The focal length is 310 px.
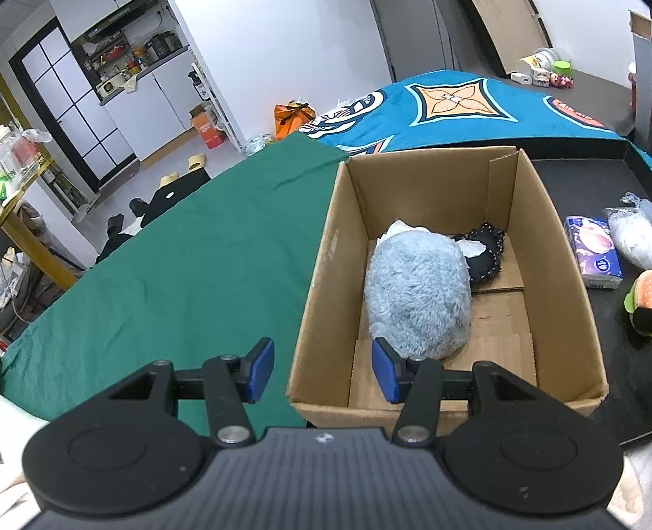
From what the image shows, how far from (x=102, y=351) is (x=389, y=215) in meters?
0.45

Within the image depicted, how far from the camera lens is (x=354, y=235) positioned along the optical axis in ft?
0.83

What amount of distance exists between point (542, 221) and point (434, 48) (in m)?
1.38

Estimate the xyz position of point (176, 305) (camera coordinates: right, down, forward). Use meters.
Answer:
(-0.198, 0.052, 0.370)

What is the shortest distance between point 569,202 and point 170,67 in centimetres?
264.0

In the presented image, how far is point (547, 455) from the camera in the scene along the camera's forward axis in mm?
42

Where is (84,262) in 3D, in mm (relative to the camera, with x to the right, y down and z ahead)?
(-1347, -21, 1320)

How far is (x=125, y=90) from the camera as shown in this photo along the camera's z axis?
5.752 feet

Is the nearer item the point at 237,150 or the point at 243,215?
the point at 243,215

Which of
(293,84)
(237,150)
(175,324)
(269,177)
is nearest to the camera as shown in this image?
(175,324)

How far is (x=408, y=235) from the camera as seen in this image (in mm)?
199

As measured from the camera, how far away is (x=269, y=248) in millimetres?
376

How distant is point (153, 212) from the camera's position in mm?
1075

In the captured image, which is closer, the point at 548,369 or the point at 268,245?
the point at 548,369

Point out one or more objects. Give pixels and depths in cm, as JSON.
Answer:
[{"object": "cardboard box", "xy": [321, 259], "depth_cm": 18.3}]

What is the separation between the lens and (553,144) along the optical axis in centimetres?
29.0

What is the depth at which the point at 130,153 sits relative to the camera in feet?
8.05

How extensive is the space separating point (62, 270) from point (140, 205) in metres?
0.90
